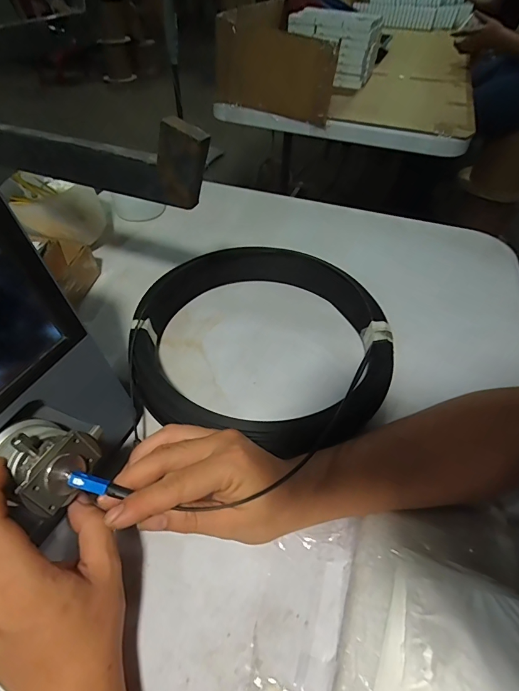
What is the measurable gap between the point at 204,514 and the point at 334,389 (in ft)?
0.728

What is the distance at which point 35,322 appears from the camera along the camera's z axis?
28.3 cm

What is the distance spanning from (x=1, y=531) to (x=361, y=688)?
9.62 inches

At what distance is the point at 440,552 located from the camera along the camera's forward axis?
30.1cm

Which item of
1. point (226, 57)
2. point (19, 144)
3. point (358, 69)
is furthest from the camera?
point (358, 69)

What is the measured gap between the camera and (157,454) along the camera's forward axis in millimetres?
273

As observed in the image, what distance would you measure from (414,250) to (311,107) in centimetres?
52.0

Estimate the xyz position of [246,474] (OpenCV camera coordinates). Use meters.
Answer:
(-0.009, 0.090, 0.266)

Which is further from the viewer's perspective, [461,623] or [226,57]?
[226,57]

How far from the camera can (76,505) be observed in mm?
271

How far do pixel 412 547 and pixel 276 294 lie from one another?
13.73 inches

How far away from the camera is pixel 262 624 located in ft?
0.951

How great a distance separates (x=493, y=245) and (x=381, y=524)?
0.521 m

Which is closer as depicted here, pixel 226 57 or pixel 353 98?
pixel 226 57

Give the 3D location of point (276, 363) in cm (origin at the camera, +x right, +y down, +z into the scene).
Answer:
(2.1, 2.2, 45.9)

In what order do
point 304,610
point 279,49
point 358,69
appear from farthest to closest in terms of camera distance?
1. point 358,69
2. point 279,49
3. point 304,610

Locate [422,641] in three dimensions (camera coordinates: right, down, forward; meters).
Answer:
(0.108, 0.197, 0.254)

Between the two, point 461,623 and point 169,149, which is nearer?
point 461,623

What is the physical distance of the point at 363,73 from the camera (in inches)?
42.37

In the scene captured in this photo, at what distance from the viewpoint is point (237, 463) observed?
266mm

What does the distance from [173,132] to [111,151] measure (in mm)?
74

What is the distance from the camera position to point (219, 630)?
0.944 ft

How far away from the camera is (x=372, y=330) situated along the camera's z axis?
0.442m
